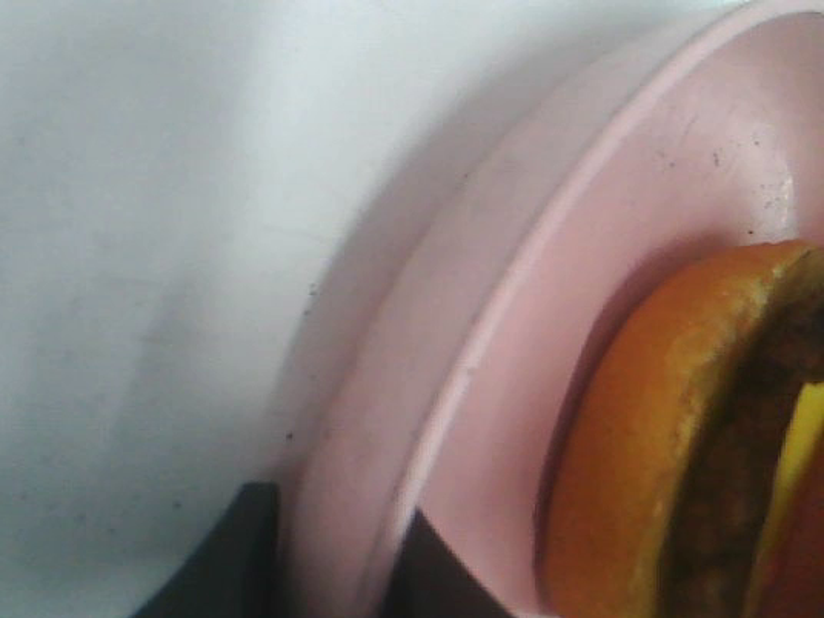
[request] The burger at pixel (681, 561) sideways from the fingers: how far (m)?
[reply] right: 0.061
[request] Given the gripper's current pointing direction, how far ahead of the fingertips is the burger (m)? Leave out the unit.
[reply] 0.011
